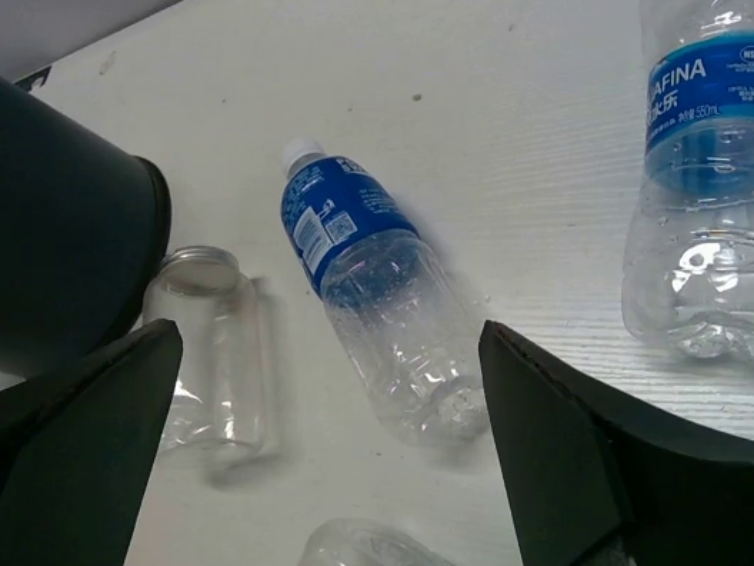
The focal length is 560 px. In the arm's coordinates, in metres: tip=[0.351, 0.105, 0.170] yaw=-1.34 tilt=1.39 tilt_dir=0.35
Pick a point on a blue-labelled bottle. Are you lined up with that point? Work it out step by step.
Blue-labelled bottle: pixel (367, 288)
Going straight down, the gripper lands at: (515, 434)
Gap right in the image: about -0.054 m
Gap up in the image: about 0.072 m
Image right, in the arm's axes = (cos(yaw), sin(yaw)) = (cos(-1.34), sin(-1.34)) = (0.229, -0.973)
Image up, in the arm's axes = (-sin(yaw), cos(yaw)) = (0.973, 0.229)
Move = gap right * image right + gap up * image up = -0.054 * (0.229, -0.973) + 0.072 * (0.973, 0.229) = (0.058, 0.069) m
Goal = tip + move = (0.351, 0.105) + (0.058, 0.069) = (0.409, 0.174) m
Length of the move = sqrt(0.058^2 + 0.069^2) = 0.090 m
Lined up (within 0.02 m)? 0.090 >= 0.02, so no
